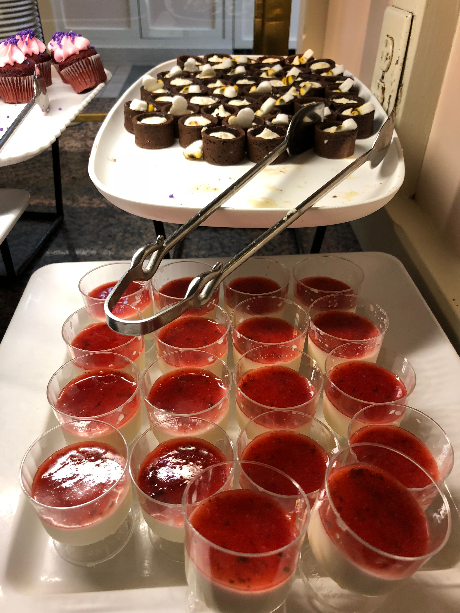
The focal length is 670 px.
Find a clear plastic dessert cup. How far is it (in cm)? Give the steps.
Pixel: (159, 509)
Endpoints: (155, 545), (187, 418)
Size in the image = √((187 − 155)² + (545 − 418)²) = 131 px
Real size ≈ 7.5 cm
Depth = focal length × real size / size in the image = 670 × 7.5 / 131 = 38.4 cm
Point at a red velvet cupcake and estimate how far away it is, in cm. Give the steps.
Pixel: (77, 61)
Endpoints: (54, 32), (95, 86)
Size in the image = √((95 − 54)² + (86 − 32)²) = 68 px
Real size ≈ 8.5 cm
Depth = focal length × real size / size in the image = 670 × 8.5 / 68 = 83.8 cm
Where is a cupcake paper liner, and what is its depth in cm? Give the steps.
Pixel: (84, 73)
Endpoints: (66, 80), (103, 66)
Size in the image = √((103 − 66)² + (80 − 66)²) = 40 px
Real size ≈ 5.0 cm
Depth = focal length × real size / size in the image = 670 × 5.0 / 40 = 83.8 cm
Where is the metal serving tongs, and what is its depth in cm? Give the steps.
Pixel: (221, 271)
Endpoints: (111, 325), (393, 112)
Size in the image = √((393 − 111)² + (325 − 112)²) = 353 px
Real size ≈ 21.8 cm
Depth = focal length × real size / size in the image = 670 × 21.8 / 353 = 41.4 cm
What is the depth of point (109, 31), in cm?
87.5
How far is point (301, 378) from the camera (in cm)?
43.2
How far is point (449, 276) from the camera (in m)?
0.528
